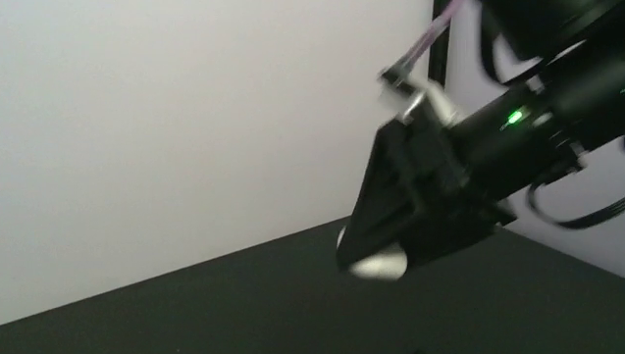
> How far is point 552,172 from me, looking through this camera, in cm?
24.0
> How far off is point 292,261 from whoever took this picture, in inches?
29.3
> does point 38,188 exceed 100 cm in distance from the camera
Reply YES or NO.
NO
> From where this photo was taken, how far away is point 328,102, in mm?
831
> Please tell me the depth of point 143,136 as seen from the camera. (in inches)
25.9
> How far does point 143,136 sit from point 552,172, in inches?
22.8
